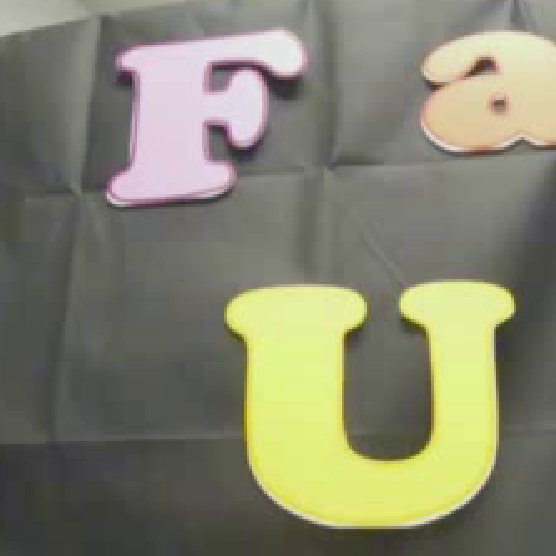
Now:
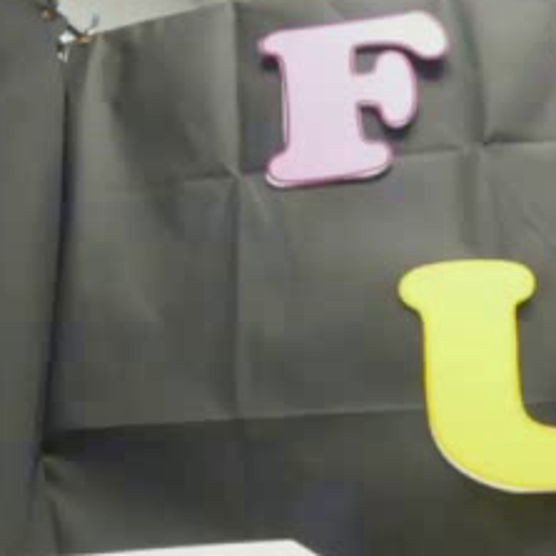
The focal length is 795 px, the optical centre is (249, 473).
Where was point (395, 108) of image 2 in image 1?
[243, 127]
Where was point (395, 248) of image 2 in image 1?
[229, 270]
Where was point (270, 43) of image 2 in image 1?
[128, 59]
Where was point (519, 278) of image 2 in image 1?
[351, 304]
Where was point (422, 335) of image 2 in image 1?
[246, 361]
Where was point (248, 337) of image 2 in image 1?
[71, 359]
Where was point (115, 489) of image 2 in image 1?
out of view
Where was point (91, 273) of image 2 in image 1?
out of view
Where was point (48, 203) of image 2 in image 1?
out of view
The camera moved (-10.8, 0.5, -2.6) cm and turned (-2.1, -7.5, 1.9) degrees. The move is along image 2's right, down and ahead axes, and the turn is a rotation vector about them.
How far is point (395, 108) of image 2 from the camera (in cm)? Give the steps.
In image 1: (243, 127)
Lens distortion: too large to triangulate
Estimated depth ≈ 106.3 cm
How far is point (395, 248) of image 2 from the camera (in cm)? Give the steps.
In image 1: (229, 270)
Lens distortion: too large to triangulate
Estimated depth ≈ 102.7 cm
